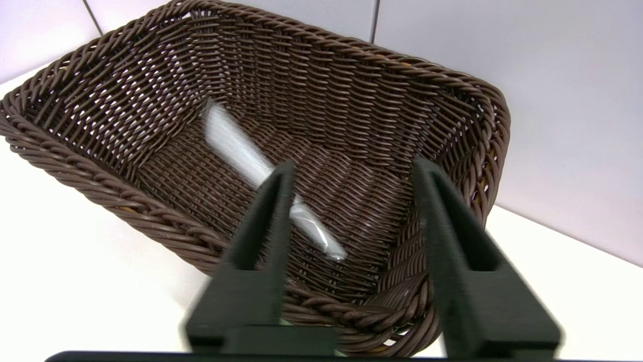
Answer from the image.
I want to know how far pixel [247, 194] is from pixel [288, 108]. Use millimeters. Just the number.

94

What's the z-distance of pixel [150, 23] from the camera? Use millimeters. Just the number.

274

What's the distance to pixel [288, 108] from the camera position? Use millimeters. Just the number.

318

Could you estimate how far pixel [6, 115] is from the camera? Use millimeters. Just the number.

204

